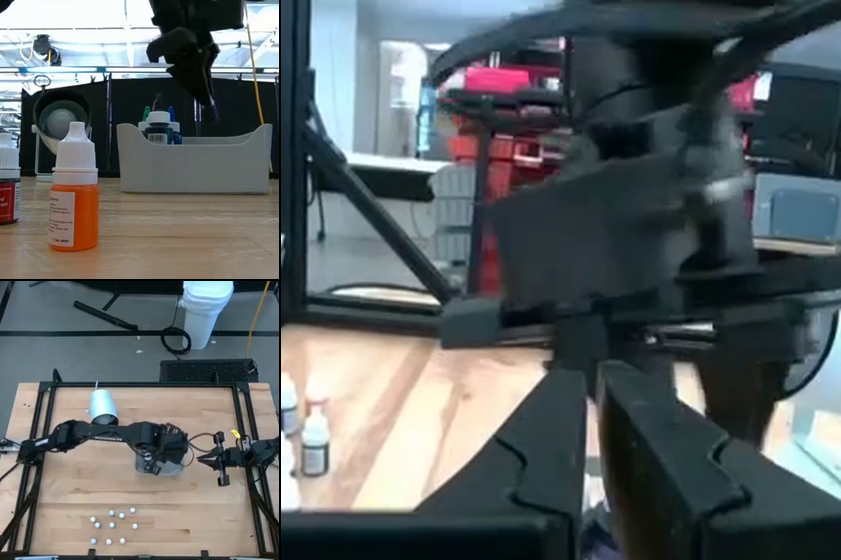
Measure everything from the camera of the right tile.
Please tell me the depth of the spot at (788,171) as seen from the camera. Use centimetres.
236.5 cm.
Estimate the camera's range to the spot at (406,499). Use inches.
16.6 in.
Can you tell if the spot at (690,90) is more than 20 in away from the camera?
Nope.
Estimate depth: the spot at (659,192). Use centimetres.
15.6 cm.
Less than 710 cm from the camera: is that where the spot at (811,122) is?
Yep.
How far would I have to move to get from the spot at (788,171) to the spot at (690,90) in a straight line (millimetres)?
2351 mm.
